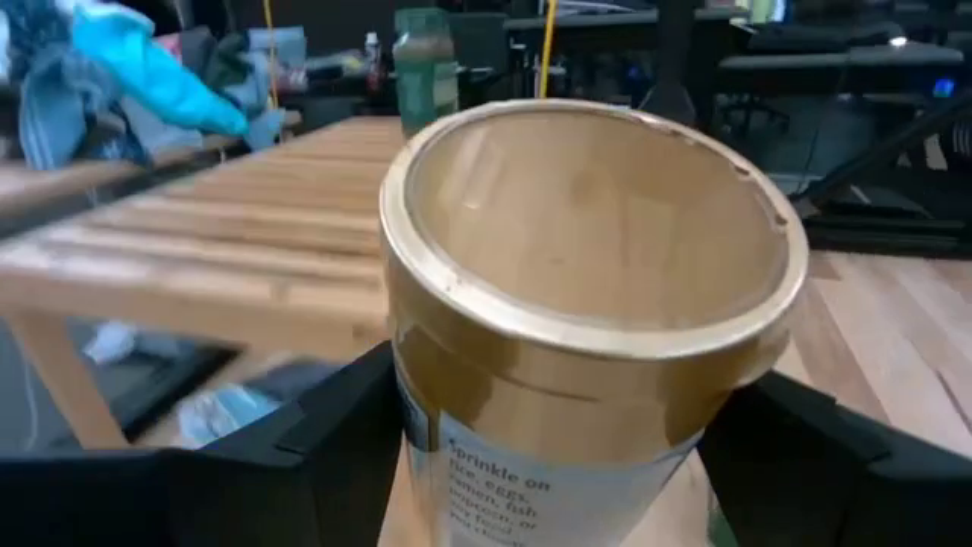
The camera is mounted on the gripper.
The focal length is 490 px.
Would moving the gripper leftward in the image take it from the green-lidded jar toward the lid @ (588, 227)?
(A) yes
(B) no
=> B
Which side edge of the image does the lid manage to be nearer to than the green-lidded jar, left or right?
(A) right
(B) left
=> A
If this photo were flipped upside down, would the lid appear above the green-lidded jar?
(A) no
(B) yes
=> B
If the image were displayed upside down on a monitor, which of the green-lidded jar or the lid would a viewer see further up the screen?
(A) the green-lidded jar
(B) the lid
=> B
